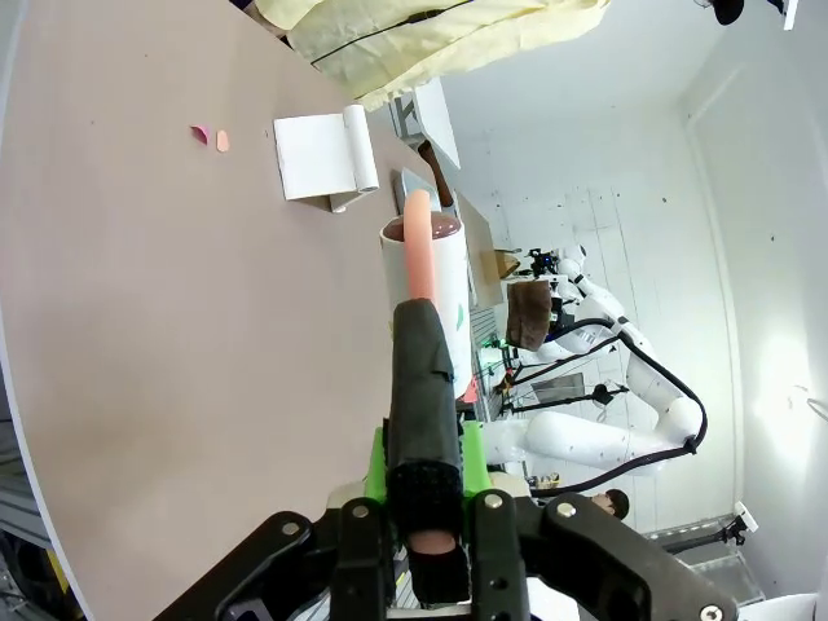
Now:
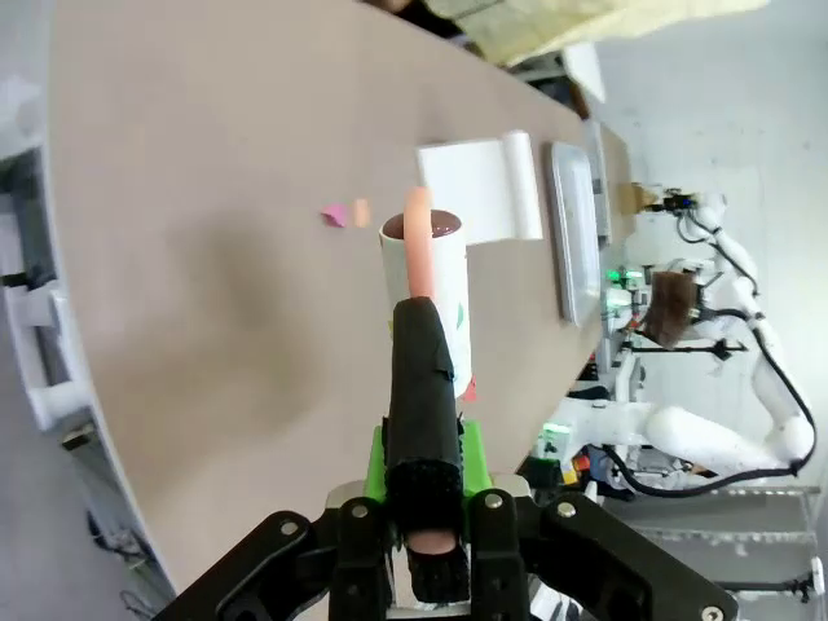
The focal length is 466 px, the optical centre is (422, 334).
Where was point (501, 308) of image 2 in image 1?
[355, 282]
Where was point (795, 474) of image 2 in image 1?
[693, 452]
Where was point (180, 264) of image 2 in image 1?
[85, 110]
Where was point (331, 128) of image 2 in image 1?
[205, 76]
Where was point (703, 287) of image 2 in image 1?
[562, 302]
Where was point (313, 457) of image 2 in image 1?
[167, 316]
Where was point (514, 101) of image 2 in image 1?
hidden
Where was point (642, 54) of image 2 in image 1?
[499, 137]
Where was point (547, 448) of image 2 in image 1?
hidden
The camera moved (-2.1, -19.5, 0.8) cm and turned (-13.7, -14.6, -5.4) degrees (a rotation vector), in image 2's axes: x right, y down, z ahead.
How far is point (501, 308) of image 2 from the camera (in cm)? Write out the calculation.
Match in image 1: (355, 282)
Lens distortion: small
Without the rotation = (355, 282) rotated by (13.7, 14.6, 5.4) degrees = (485, 163)
Parallax in y = 163 - 308 = -145 px
Pixels from centre = 163 - 334 = -171 px
Depth = (focal length * move down - pixels from centre * move ahead) / parallax = (466 * (-19.5) - (-171) * 0.8) / (-145) = (-9087 - (-136.8)) / (-145) = -8950.2 / (-145) = 61.7 cm
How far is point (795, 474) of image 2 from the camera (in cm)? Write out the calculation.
Match in image 1: (693, 452)
Lens distortion: too large to triangulate
Depth by eye ~ 82.5 cm
